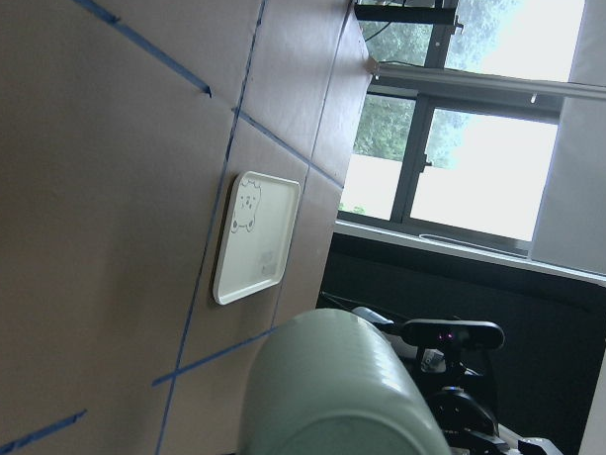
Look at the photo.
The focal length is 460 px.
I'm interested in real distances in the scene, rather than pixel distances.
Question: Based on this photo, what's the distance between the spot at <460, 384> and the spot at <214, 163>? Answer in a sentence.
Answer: distance from the spot at <460, 384> to the spot at <214, 163> is roughly 0.418 m

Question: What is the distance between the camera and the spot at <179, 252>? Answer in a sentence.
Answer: The camera sees the spot at <179, 252> at a depth of 0.606 m.

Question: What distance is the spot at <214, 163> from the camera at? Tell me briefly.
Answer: The depth of the spot at <214, 163> is 0.641 m.

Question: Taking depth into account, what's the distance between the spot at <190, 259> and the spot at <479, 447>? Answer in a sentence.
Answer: A straight line from the spot at <190, 259> to the spot at <479, 447> would be 0.435 m long.

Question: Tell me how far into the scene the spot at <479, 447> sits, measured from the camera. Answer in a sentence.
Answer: The range from the camera to the spot at <479, 447> is 0.320 m.

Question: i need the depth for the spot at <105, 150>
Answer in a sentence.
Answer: The distance from the camera to the spot at <105, 150> comes out to 0.440 m.

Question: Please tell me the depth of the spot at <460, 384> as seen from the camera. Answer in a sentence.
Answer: In camera coordinates, the spot at <460, 384> has a depth of 0.414 m.

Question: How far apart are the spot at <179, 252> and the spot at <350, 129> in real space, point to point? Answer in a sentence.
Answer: Taking depth into account, the spot at <179, 252> and the spot at <350, 129> are 0.866 m apart.

